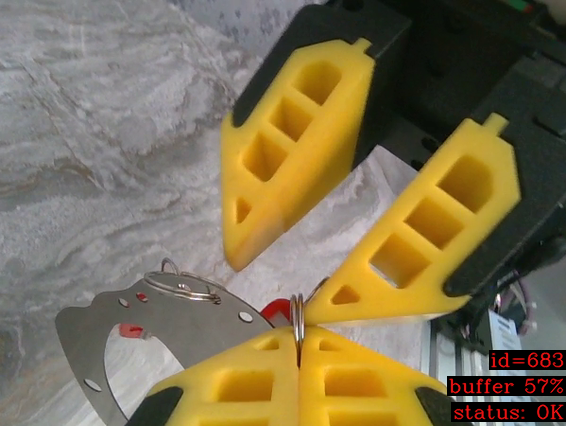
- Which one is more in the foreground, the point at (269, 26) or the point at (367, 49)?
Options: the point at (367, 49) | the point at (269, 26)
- the point at (367, 49)
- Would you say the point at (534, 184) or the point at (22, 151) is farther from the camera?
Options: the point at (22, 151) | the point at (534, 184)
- the point at (22, 151)
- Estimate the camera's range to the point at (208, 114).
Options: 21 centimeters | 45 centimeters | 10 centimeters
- 45 centimeters
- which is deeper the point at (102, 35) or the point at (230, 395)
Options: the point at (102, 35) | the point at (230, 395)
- the point at (102, 35)
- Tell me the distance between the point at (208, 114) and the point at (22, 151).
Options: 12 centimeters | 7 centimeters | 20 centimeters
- 20 centimeters
